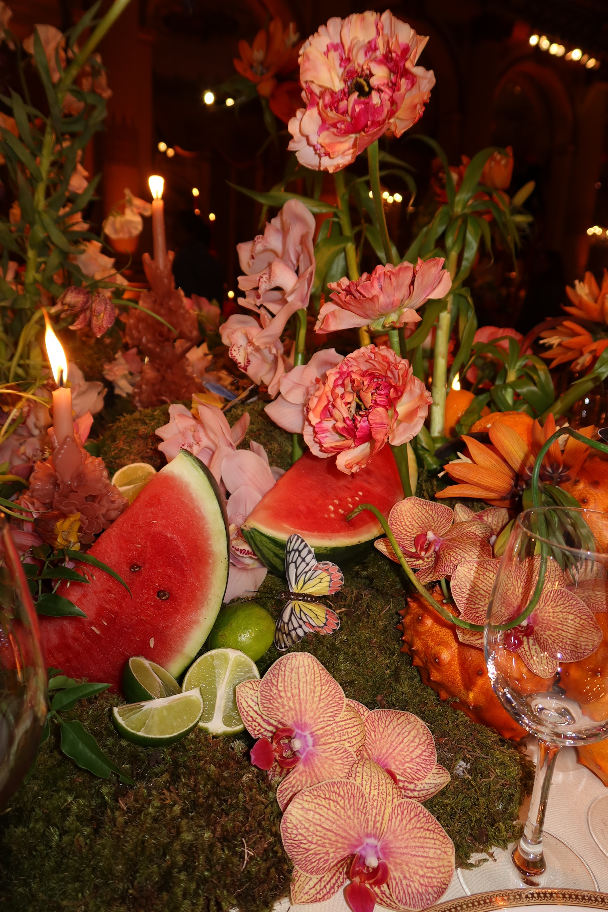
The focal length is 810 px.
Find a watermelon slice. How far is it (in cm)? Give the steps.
Location: (154, 577)
Edge pixels: (86, 676), (214, 481)
Size in pixels = sqrt((214 - 86)^2 + (676 - 481)^2) = 233 px
Actual size: about 19.0 cm
Distance = focal length * actual size / size in pixels = 810 * 19.0 / 233 = 66.1 cm
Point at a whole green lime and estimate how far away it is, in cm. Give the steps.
Location: (244, 629)
Edge pixels: (212, 629), (274, 629)
Size in pixels = 274 - 212 = 62 px
Actual size: about 5.0 cm
Distance = focal length * actual size / size in pixels = 810 * 5.0 / 62 = 65.3 cm
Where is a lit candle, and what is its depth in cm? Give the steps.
Location: (61, 390)
Edge pixels: (44, 311), (62, 442)
Size in pixels = sqrt((62 - 44)^2 + (442 - 311)^2) = 132 px
Actual size: about 10.3 cm
Distance = focal length * actual size / size in pixels = 810 * 10.3 / 132 = 63.2 cm
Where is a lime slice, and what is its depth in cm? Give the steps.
Location: (158, 719)
Edge pixels: (116, 728), (202, 709)
Size in pixels = sqrt((202 - 116)^2 + (728 - 709)^2) = 88 px
Actual size: about 6.2 cm
Distance = focal length * actual size / size in pixels = 810 * 6.2 / 88 = 57.1 cm
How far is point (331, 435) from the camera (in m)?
0.65
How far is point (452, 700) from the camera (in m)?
0.65
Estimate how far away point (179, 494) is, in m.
0.66
